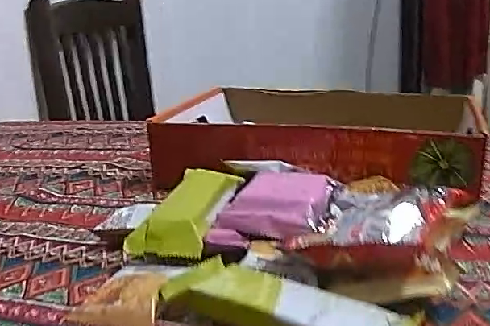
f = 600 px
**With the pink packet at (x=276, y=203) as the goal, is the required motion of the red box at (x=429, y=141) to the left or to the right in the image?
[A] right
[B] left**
B

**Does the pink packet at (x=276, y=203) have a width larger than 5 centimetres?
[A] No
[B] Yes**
B

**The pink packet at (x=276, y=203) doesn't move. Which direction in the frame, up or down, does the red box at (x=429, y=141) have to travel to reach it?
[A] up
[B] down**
B

